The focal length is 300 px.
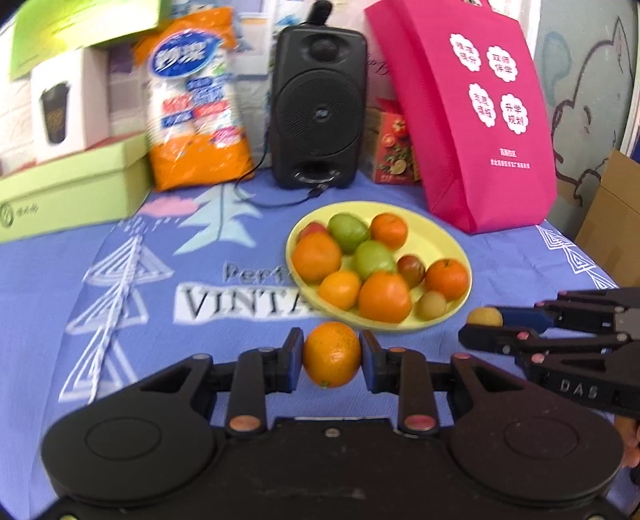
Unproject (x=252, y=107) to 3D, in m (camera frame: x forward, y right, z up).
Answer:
(0.429, -0.129, 0.258)

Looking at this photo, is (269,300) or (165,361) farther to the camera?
(269,300)

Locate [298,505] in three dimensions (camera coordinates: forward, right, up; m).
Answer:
(0.038, -0.006, -0.040)

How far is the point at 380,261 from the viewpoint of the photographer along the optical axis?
25.0 centimetres

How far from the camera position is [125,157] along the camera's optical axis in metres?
0.27

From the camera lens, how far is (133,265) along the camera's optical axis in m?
0.25

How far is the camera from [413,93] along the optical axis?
0.35 m

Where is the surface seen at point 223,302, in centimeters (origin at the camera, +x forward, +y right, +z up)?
(23.0, -8.7, -3.0)

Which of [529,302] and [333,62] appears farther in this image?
[333,62]

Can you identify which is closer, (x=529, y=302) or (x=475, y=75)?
(x=529, y=302)

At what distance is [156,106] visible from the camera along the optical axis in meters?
0.31

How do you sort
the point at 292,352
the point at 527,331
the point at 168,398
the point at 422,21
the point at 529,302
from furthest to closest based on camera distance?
the point at 422,21, the point at 529,302, the point at 527,331, the point at 292,352, the point at 168,398

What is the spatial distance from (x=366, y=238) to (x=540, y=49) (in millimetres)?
715

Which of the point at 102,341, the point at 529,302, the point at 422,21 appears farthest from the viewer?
the point at 422,21

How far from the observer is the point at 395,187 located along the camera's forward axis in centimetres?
44.0

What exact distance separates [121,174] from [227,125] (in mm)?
158

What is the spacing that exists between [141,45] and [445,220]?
0.49 metres

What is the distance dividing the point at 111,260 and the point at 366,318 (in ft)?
0.84

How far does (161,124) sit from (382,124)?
12.18 inches

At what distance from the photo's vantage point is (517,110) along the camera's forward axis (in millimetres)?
389

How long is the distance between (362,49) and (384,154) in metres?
0.16

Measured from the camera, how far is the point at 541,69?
48.7 cm

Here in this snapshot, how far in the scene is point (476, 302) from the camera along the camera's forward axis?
0.27 meters
